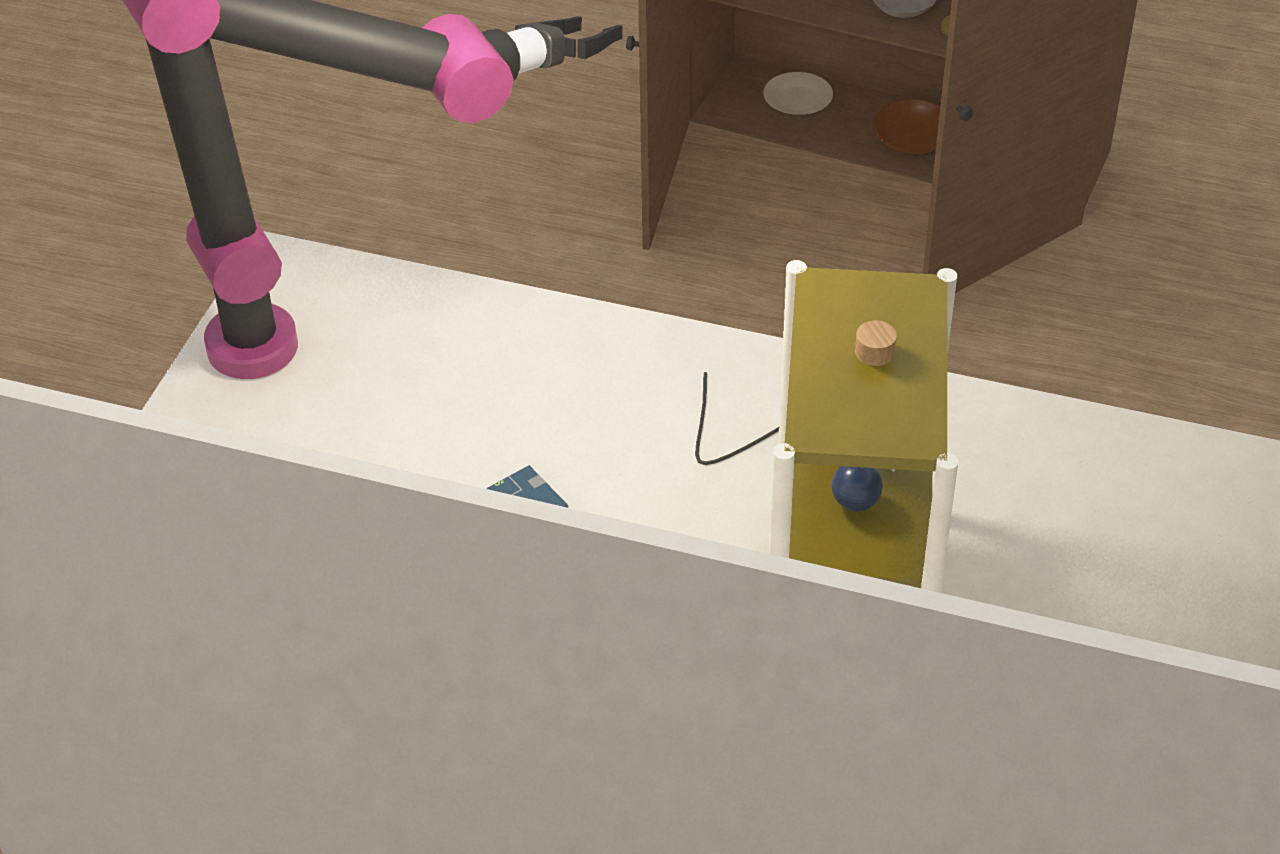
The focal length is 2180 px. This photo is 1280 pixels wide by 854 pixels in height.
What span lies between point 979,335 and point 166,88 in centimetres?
198.4

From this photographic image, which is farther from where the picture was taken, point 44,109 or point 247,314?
point 44,109

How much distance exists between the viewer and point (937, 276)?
2.412 meters

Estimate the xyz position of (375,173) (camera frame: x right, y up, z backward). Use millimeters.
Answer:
(-544, 521, -4484)

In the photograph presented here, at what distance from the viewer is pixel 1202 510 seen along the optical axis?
2.698 meters

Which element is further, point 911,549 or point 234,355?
point 234,355

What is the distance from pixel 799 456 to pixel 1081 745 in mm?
454

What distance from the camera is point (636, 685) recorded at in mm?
2079

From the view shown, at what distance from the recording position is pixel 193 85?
2.556m

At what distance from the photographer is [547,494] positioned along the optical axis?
2.692m

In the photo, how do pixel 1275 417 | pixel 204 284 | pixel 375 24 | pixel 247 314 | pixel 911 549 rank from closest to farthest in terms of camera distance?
pixel 911 549 → pixel 375 24 → pixel 247 314 → pixel 1275 417 → pixel 204 284

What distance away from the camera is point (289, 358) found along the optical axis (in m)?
2.893

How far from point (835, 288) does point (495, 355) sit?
652 millimetres

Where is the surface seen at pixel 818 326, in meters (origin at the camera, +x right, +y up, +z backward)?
(0.193, 0.109, -2.359)

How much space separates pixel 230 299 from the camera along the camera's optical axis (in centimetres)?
277.7

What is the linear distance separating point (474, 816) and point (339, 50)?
0.903m

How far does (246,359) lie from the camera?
2.857 meters

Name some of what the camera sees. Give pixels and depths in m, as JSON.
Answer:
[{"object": "cylinder", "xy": [875, 343], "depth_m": 2.302}]
